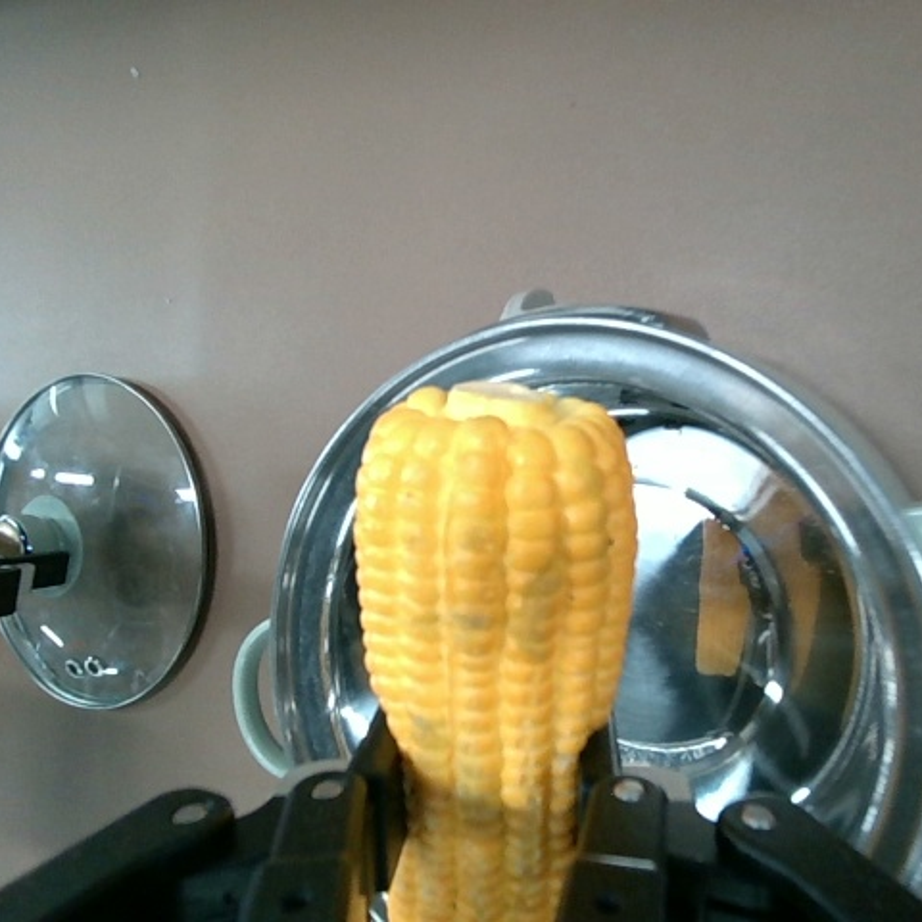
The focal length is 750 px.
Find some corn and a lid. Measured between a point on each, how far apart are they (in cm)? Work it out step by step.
Corn: pixel (496, 513), depth ≈ 11.5 cm
Lid: pixel (95, 479), depth ≈ 51.1 cm
Difference across the image ≈ 30.7 cm
Depth difference = 51.1 - 11.5 = 39.6 cm
Straight-line distance = √(difference across the image² + depth difference²) = √(30.7² + 39.6²) = 50.1 cm
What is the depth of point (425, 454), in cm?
11.8
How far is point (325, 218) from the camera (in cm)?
44.3
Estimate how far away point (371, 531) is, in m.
0.121
